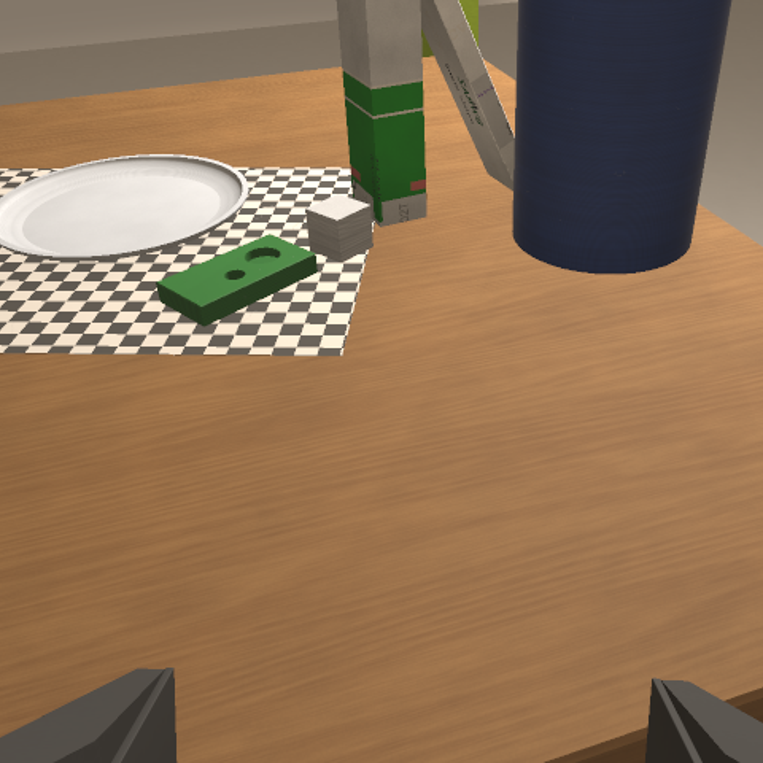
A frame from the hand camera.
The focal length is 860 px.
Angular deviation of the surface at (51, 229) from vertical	90 degrees
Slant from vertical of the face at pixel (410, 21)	0 degrees
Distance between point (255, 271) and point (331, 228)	0.053 m
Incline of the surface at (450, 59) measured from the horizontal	66 degrees
